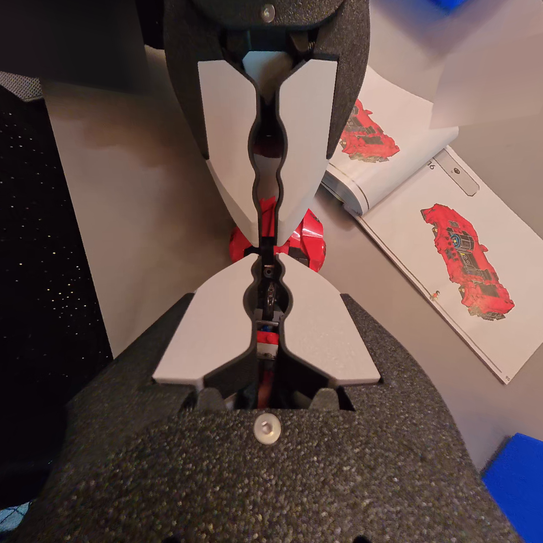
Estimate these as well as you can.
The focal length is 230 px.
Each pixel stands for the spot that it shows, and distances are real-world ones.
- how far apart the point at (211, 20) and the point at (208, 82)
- Approximately 0.8 inches.
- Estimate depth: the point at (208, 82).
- Approximately 4.2 inches.
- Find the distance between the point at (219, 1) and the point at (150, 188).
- Approximately 5.5 inches.
